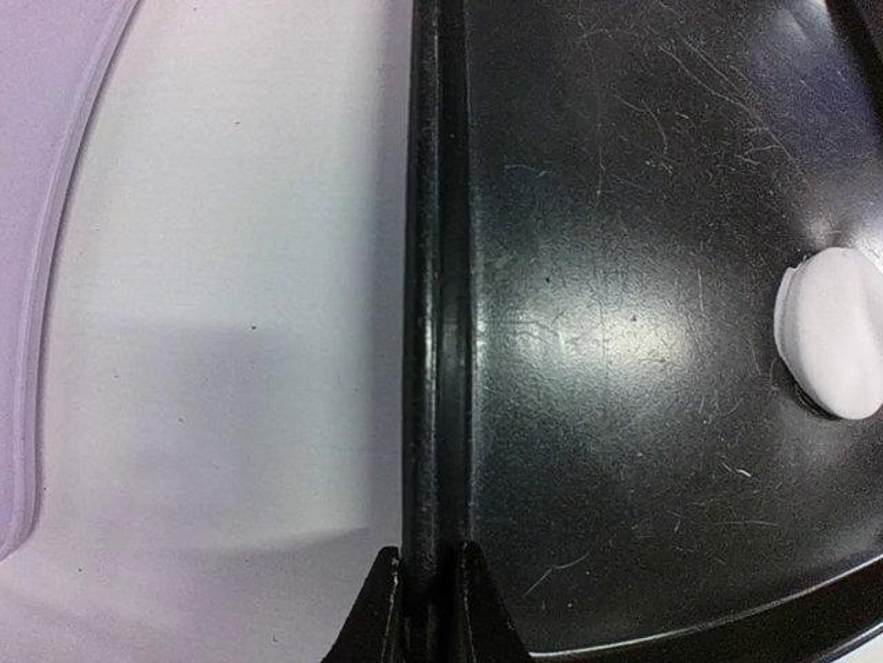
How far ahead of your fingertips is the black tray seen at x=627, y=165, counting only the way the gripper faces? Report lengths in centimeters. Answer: about 5.9cm
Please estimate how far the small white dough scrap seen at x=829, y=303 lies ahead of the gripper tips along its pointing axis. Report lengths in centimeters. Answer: about 4.0cm
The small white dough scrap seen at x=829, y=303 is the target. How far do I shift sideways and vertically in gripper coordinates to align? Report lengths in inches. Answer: right 4.9in; up 1.8in
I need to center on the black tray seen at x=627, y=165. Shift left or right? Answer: right
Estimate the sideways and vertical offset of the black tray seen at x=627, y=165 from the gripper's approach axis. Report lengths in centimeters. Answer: right 5.3cm; up 7.7cm
